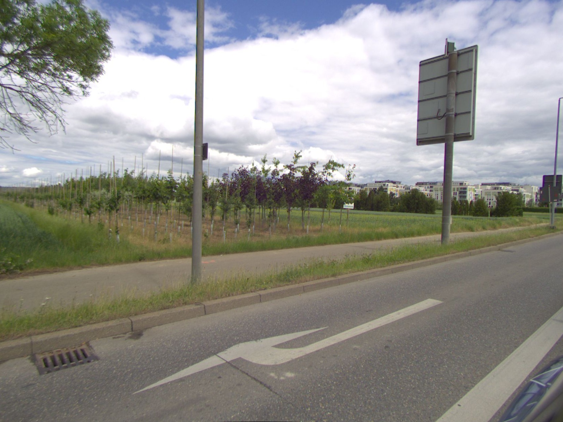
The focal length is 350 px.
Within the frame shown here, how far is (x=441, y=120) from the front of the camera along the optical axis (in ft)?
47.8

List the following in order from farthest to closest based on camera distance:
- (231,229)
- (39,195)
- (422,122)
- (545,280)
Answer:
(39,195) > (231,229) > (422,122) > (545,280)

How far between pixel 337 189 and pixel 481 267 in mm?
17826

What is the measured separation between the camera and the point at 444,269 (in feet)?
28.7

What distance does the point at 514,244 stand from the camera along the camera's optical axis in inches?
586

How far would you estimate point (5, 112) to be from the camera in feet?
33.0

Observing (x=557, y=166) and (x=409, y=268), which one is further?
(x=557, y=166)

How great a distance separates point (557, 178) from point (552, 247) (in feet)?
62.8

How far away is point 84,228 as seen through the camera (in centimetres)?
1617

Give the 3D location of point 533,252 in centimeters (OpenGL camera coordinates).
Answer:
(852, -136, -1238)

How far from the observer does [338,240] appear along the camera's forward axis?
1934 cm

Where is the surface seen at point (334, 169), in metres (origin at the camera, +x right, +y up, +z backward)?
(3.90, 2.98, -26.38)

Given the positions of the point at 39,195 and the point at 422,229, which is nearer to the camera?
the point at 422,229

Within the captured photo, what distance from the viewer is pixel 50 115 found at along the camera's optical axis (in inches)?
374

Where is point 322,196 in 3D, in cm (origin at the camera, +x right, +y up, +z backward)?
(308, 108, -2656)

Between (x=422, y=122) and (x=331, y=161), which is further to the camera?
(x=331, y=161)

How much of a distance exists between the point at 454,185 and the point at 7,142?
48.9ft

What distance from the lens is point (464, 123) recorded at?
13931 mm

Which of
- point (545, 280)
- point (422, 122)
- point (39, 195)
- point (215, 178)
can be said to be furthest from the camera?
point (39, 195)

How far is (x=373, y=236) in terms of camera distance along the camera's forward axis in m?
21.8

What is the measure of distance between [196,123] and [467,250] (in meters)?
9.56

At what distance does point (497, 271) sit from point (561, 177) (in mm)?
26772

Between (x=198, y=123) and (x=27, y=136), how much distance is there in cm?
763
